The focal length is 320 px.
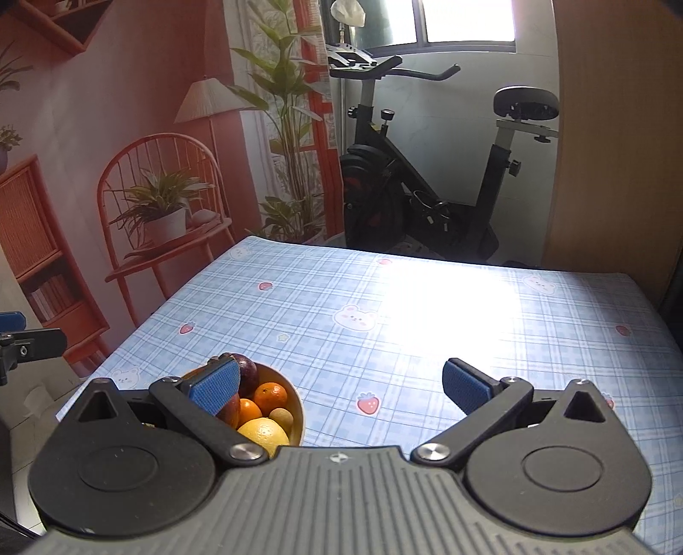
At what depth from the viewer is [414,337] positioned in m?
0.411

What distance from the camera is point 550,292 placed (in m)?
0.443

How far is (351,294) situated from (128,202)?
70.6 cm

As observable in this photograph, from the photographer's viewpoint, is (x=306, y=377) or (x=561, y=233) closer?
(x=306, y=377)

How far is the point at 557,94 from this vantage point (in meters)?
0.776

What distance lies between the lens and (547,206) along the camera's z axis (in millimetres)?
1010

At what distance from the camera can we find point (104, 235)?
2.360ft

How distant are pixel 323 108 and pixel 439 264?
83.9 cm

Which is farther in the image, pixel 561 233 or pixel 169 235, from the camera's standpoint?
pixel 169 235

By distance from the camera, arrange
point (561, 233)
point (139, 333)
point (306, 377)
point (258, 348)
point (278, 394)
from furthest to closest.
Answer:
point (561, 233) > point (139, 333) > point (258, 348) > point (306, 377) > point (278, 394)

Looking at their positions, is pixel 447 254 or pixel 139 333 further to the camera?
pixel 447 254

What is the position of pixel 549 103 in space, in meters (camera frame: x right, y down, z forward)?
(0.550, -0.468, 0.597)

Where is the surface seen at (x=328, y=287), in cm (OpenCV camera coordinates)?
(-1.8, 0.8, 53.2)

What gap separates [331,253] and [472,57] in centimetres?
100.0

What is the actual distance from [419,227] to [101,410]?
4.016 feet

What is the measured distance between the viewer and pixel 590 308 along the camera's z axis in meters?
0.391

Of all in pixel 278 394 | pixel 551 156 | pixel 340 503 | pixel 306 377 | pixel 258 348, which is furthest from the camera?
pixel 551 156

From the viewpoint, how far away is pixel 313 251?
0.646 m

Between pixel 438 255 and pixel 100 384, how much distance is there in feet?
4.252

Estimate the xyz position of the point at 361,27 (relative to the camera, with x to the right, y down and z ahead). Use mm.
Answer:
(118, -1313, 1246)

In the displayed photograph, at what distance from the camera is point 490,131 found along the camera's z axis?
1.044 m

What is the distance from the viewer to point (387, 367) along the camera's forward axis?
374 millimetres

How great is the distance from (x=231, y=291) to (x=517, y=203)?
1.108 metres
